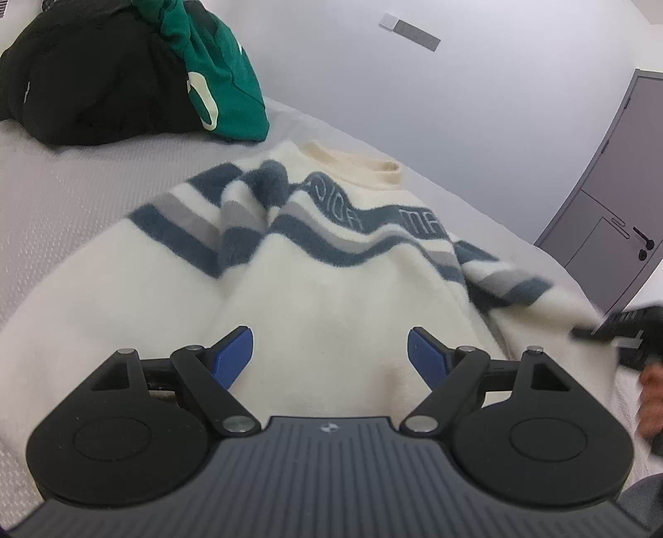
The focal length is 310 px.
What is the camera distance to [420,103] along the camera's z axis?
60.46 inches

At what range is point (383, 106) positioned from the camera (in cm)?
159.1

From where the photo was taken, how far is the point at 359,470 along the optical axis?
48mm

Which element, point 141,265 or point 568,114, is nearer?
point 141,265

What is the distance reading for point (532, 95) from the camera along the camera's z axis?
1330 millimetres

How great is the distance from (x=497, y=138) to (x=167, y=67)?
1719mm

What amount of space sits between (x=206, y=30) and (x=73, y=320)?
49.0cm

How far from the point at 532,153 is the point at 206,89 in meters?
1.789

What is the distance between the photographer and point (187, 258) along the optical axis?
261mm

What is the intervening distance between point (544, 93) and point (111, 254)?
203.9 centimetres

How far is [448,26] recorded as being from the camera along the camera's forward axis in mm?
1276

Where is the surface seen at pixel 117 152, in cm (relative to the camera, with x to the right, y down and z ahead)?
(-30.2, -15.4, 33.9)

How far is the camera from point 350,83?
156.3cm

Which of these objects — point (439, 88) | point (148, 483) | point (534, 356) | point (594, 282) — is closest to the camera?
point (148, 483)

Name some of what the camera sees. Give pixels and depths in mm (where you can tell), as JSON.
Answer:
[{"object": "grey bed", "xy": [62, 198]}, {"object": "cream sweater", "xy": [332, 298], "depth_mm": 256}, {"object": "black garment", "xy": [95, 78]}]

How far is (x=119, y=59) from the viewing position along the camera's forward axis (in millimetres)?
289

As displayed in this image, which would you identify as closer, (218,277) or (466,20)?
(218,277)

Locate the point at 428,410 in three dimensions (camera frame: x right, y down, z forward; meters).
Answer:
(0.023, 0.036, 0.066)
